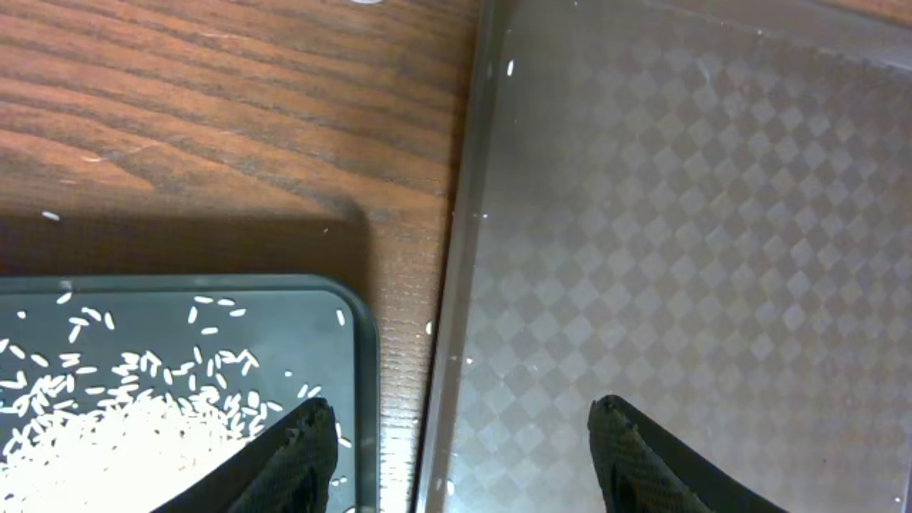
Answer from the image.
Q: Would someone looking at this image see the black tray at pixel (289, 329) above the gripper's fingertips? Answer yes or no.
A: yes
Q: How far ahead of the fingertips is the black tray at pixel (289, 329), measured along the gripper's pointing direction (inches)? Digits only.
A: 3.7
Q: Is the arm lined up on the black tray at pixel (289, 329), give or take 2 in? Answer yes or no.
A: no
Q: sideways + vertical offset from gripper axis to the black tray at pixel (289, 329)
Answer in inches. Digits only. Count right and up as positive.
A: [-2.9, -1.7]
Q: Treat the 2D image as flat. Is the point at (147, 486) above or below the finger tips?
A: below
